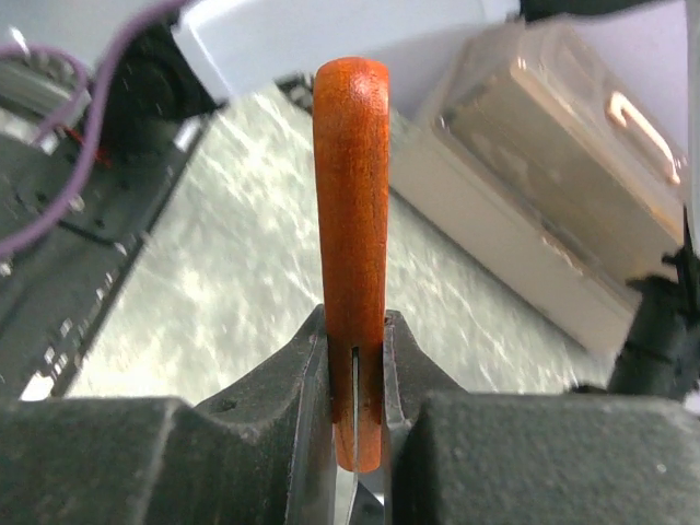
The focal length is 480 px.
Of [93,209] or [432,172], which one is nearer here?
[93,209]

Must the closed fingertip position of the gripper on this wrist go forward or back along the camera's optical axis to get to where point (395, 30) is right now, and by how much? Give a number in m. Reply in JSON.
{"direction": "forward", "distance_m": 0.097}

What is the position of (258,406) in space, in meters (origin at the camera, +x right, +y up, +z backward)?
(-0.014, -0.023, -0.076)

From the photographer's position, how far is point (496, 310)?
1.921 feet

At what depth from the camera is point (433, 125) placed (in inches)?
18.75

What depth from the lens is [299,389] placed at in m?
0.08

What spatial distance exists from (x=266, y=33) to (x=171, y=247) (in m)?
0.20

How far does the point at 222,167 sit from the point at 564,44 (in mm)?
376

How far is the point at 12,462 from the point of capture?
32mm

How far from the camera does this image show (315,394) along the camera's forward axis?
0.09 metres

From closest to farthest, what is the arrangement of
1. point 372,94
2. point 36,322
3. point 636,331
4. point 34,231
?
1. point 372,94
2. point 34,231
3. point 36,322
4. point 636,331

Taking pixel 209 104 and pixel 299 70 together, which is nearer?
pixel 299 70

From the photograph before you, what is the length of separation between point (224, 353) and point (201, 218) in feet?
0.40

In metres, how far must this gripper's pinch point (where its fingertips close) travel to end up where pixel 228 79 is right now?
0.21

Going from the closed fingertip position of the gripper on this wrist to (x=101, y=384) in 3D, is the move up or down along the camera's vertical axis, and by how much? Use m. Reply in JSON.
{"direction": "down", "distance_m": 0.065}

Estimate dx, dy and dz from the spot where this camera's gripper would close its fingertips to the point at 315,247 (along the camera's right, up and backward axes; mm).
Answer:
(-37, 33, -327)

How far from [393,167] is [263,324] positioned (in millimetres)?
241

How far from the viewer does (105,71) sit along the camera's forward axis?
308 millimetres

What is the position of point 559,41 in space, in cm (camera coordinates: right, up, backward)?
(22.0, 23.2, -48.0)

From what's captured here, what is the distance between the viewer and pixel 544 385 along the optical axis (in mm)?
577

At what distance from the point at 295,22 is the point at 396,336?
21.3 centimetres

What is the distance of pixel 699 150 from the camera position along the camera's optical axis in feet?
0.79

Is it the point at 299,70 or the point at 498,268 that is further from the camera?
the point at 498,268

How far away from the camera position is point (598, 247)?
0.51m

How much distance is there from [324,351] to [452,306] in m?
0.46

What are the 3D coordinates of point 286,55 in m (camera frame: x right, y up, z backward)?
(-0.037, 0.120, -0.277)

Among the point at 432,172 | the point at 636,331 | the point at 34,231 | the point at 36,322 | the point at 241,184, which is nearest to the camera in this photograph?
the point at 34,231
